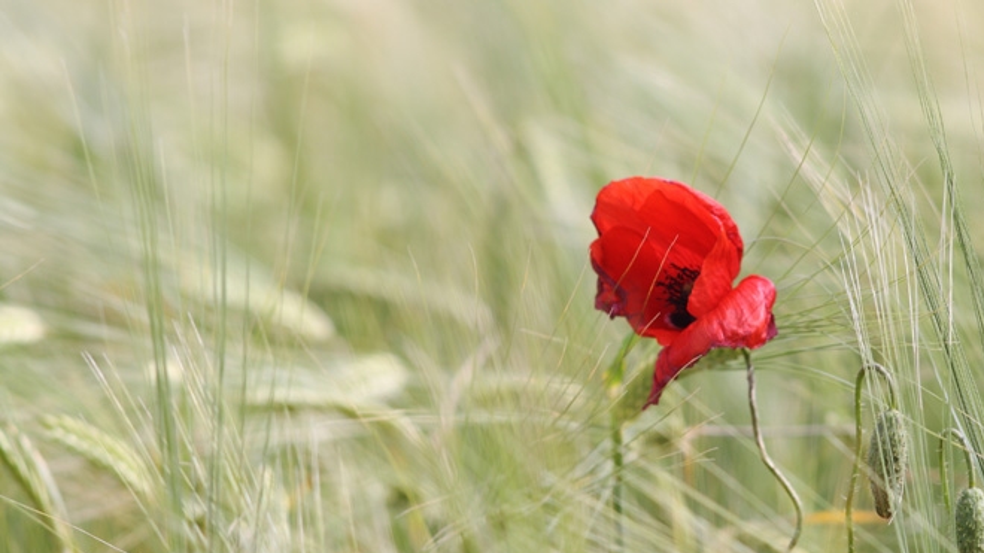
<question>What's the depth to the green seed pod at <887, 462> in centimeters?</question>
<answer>37.5 cm.</answer>
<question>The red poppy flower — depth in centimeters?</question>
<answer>41.8 cm.</answer>
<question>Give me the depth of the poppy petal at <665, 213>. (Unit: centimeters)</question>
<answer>40.7 cm.</answer>
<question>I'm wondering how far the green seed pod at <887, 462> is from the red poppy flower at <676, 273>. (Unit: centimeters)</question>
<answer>6.9 cm.</answer>
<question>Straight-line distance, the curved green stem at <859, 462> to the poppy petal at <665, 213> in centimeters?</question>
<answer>6.7 cm.</answer>
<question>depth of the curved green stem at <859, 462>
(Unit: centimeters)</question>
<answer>38.4 cm.</answer>
